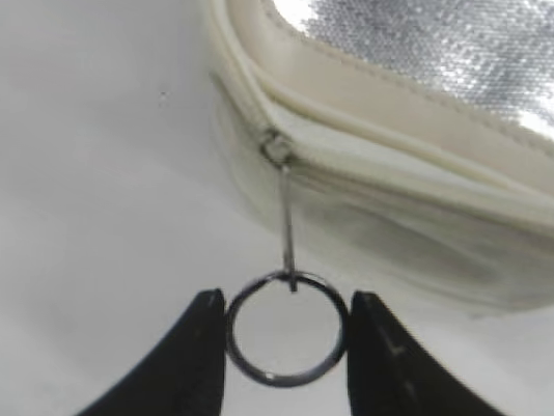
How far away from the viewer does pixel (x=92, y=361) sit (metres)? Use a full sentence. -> From the viewpoint of this photo, pixel (x=92, y=361) is 0.210 metres away.
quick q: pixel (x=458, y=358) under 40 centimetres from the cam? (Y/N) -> Y
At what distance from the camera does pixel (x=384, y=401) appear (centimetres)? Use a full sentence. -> Pixel (x=384, y=401) has a depth from the camera of 8.7 centimetres.
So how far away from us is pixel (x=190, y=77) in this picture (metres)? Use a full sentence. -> The distance from the camera to pixel (x=190, y=77) is 0.253 metres.
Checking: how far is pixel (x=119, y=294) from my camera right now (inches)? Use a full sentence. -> Pixel (x=119, y=294) is at a depth of 8.6 inches.
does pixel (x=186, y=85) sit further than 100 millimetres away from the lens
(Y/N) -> Y
